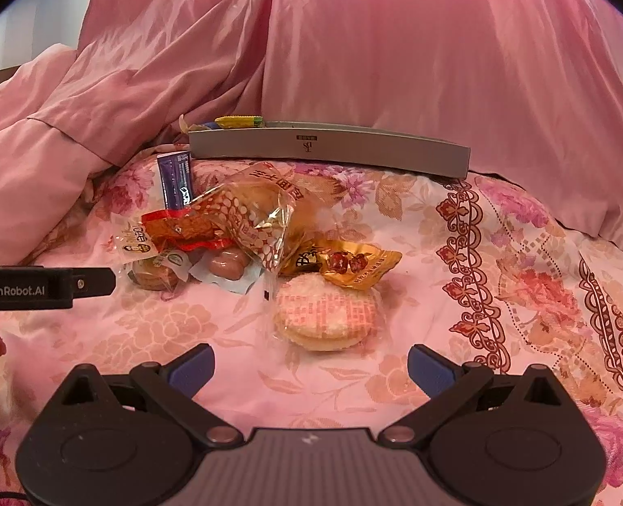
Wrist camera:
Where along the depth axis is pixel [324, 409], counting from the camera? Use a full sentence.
Pixel [324, 409] is at a depth of 15.2 cm.

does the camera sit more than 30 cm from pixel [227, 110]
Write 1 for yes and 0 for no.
1

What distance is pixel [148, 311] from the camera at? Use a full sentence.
Looking through the camera, pixel [148, 311] is about 22.1 cm away.

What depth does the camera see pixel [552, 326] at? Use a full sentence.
The distance between the lens and pixel [552, 326] is 19.9 cm.

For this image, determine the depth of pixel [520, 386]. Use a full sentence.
The photo places pixel [520, 386] at a depth of 6.3 cm.

